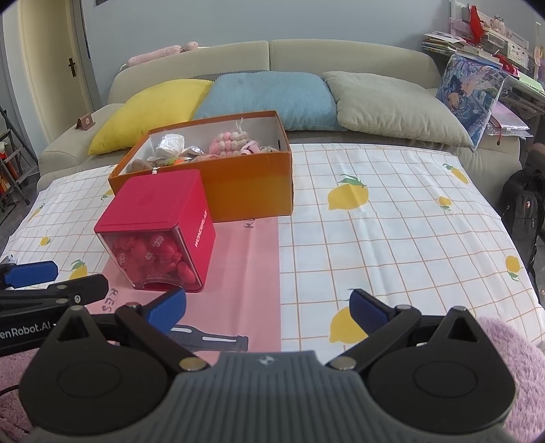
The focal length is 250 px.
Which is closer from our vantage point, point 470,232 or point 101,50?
point 470,232

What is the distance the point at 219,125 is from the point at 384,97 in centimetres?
46.5

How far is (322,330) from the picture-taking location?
27.2 centimetres

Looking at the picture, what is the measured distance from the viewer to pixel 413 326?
2.85 inches

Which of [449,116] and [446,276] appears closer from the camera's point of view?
[446,276]

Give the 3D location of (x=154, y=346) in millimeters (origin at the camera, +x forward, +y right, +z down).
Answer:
(61, -32, 32)

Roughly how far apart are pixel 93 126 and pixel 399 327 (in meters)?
1.284

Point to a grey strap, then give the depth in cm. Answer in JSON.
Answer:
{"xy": [207, 339], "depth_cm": 27.1}

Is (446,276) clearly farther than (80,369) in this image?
Yes

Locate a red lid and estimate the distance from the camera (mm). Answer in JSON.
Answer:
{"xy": [157, 204], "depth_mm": 276}

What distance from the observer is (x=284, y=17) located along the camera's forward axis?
1045 mm

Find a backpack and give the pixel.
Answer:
(525, 204)

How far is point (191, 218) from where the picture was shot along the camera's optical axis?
0.951ft

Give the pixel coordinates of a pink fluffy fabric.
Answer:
(514,357)

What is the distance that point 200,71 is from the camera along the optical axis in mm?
1118

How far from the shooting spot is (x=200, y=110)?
656 mm

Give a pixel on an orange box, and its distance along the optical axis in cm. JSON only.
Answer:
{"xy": [252, 187], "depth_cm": 37.7}

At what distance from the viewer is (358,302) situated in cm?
11.6

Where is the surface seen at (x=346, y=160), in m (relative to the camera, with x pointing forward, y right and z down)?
(0.544, 0.175, -0.157)

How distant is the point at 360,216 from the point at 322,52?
109.4 cm

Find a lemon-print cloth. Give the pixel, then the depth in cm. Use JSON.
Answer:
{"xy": [391, 222], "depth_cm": 39.1}

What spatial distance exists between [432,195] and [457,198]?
2.75 inches

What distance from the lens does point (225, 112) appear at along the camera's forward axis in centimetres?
63.1
